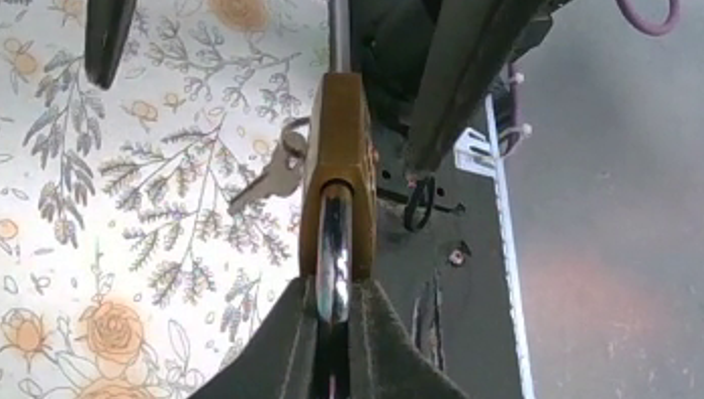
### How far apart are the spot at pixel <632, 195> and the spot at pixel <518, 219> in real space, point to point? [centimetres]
13.6 centimetres

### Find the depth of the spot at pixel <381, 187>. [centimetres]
50.6 centimetres

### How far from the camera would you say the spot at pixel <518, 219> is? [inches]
22.4 inches

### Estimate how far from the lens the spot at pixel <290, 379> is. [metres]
0.098 metres

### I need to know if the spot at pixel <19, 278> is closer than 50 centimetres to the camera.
yes

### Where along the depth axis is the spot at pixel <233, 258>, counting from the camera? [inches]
17.3 inches

